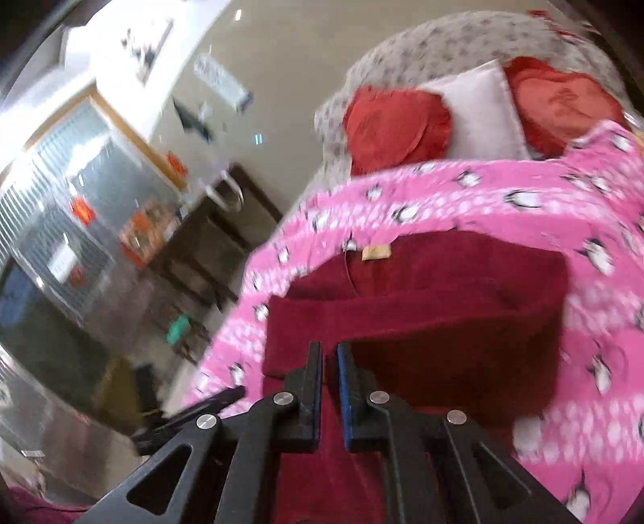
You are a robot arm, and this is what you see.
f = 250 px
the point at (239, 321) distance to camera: 20.5 inches.
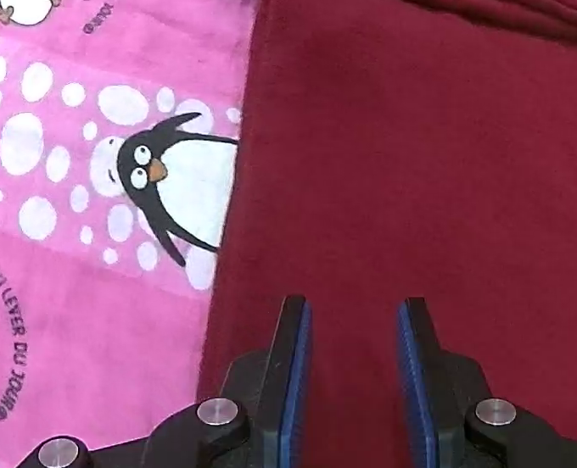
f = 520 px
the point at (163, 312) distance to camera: 6.3 inches.
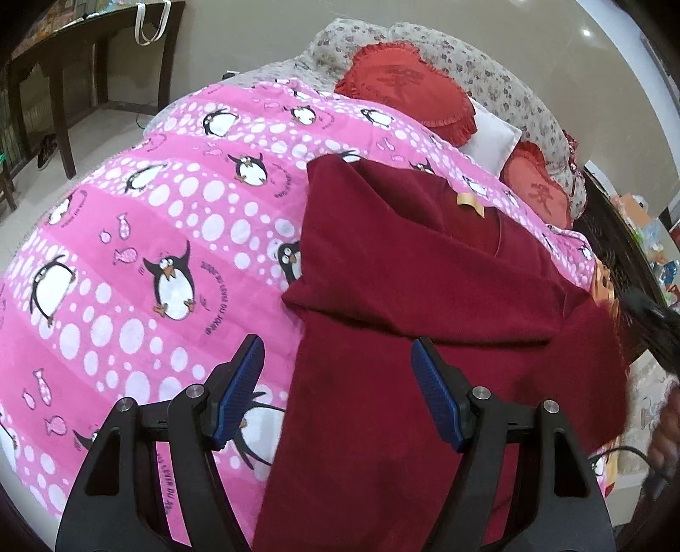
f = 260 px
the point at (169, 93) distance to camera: 43.2 inches.
